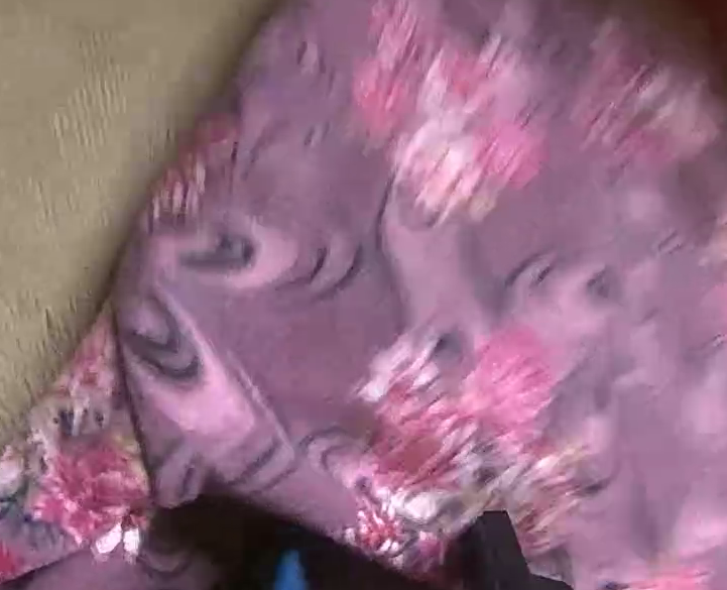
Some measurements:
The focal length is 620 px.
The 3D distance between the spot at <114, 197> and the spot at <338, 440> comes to 0.087 metres.
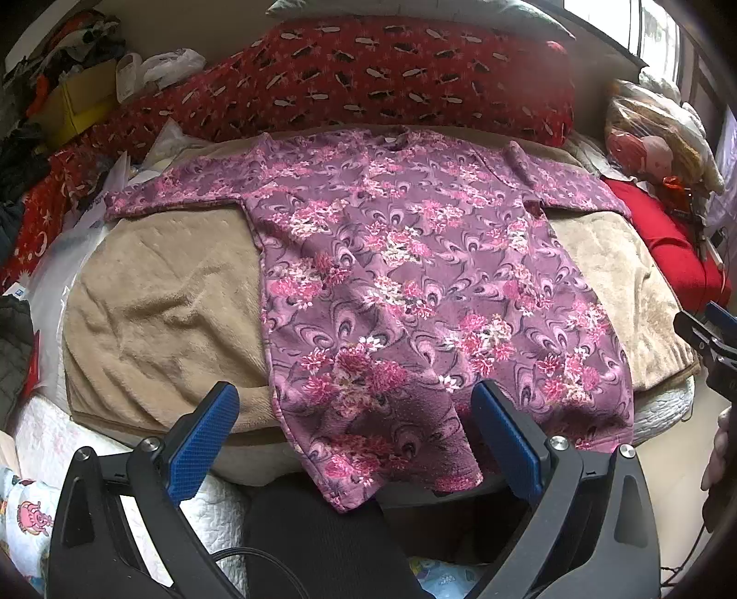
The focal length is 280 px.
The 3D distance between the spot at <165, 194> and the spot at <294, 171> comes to 0.250 metres.
